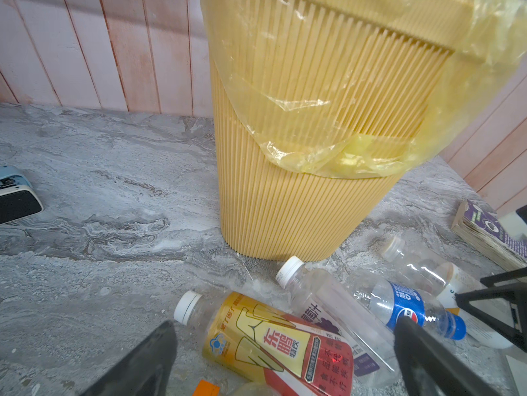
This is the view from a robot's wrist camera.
On the screen, which way vertically is the yellow-and-red labelled bottle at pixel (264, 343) from the yellow bin at pixel (339, 80)? Up or down? down
gripper left or right of the yellow-and-red labelled bottle? right
In this photo, is the yellow bin at pixel (339, 80) on the left or the right side of the gripper? right
Relative to where the yellow bin at pixel (339, 80) is, is the yellow-and-red labelled bottle farther from the lens or closer to it? farther
